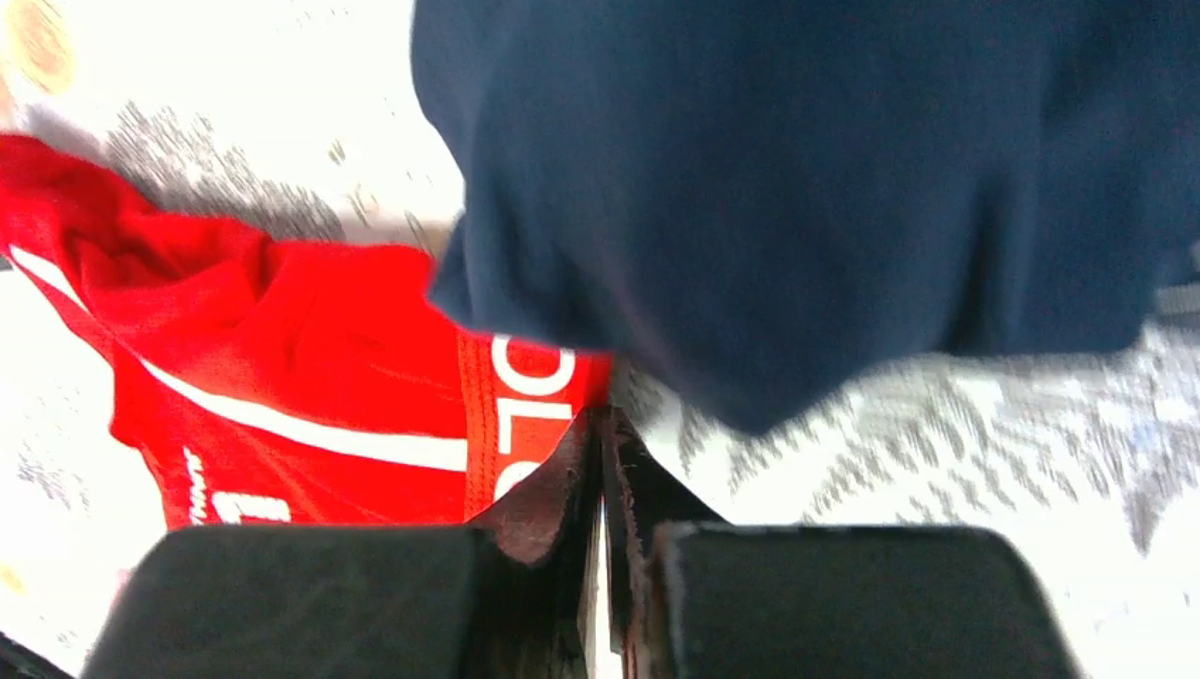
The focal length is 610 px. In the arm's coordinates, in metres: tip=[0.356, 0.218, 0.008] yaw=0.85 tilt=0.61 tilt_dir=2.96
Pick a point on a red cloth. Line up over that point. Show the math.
Red cloth: at (319, 409)
Where the gripper would land: (608, 414)
Gap right in the image ≈ -0.075 m
Gap up in the image ≈ -0.002 m
Image right, in the arm's axes = (cos(yaw), sin(yaw)) = (cos(0.85), sin(0.85)) = (0.660, 0.751)
Image up, in the arm's axes = (-sin(yaw), cos(yaw)) = (-0.751, 0.660)
Move = gap right × image right + gap up × image up = -0.075 × (0.660, 0.751) + (-0.002) × (-0.751, 0.660) = (-0.048, -0.058) m
Target = tip + move = (0.356, 0.218) + (-0.048, -0.058) = (0.308, 0.160) m
Distance to move = √((-0.048)² + (-0.058)²) = 0.075 m
Lined up before the move (within 0.02 m)? 0.075 ≥ 0.02, so no
